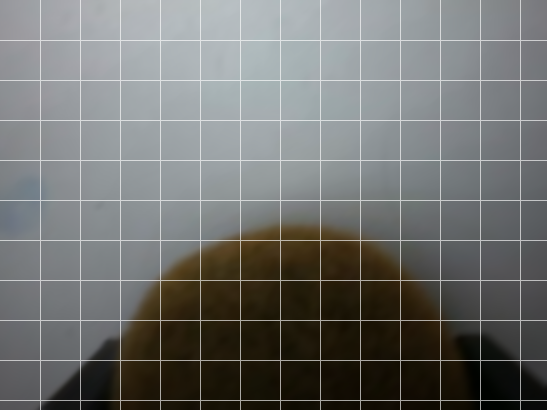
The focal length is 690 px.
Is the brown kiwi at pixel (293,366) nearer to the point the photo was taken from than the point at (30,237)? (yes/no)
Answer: yes
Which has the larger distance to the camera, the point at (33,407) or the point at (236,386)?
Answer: point at (33,407)
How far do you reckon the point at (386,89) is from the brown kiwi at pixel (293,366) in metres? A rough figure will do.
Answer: 0.05
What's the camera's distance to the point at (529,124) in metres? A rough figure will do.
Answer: 0.12
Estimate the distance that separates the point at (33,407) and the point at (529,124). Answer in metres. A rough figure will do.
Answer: 0.11
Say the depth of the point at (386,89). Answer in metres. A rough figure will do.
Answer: 0.11
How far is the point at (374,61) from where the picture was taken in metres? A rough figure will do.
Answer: 0.11
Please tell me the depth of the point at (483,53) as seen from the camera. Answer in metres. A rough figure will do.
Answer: 0.11
